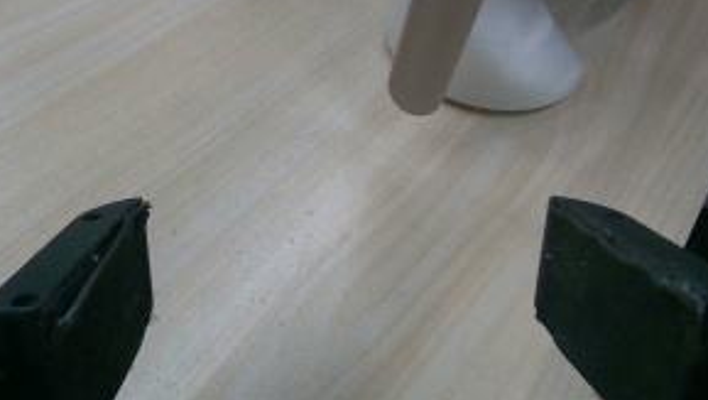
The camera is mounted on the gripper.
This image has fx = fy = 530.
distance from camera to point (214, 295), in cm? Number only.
14.2
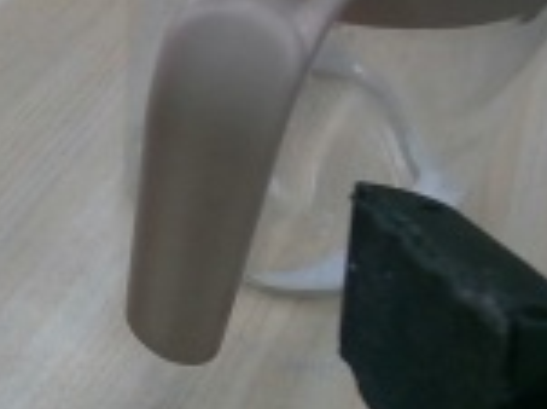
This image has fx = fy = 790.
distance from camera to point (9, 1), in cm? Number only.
21.9
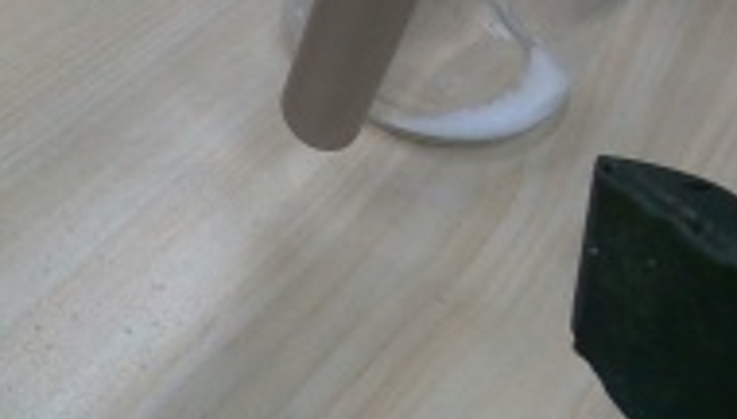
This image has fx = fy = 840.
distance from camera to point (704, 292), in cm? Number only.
8.4
